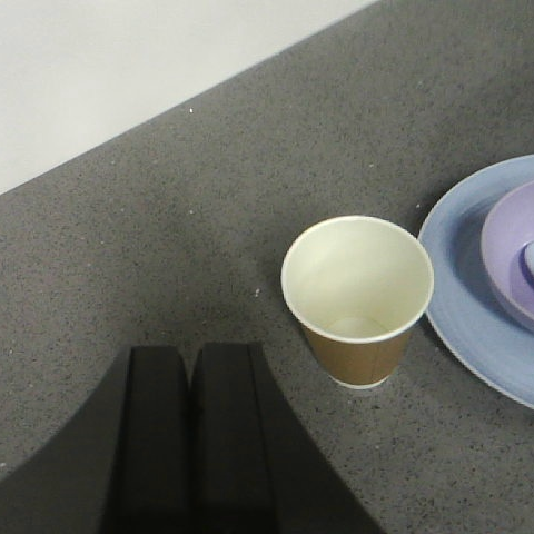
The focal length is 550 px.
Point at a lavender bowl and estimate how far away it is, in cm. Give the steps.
Position in the image: (525, 216)
Edge pixels: (519, 187), (519, 322)
Size in pixels = 322 − 187 = 135 px
Actual size ≈ 10.2 cm
Depth = focal length × actual size ÷ size in pixels = 550 × 10.2 ÷ 135 = 41.6 cm
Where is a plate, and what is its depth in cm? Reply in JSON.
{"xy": [517, 362], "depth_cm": 40.0}
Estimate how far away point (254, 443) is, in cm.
8.5
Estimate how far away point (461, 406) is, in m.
0.402
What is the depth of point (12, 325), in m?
0.547
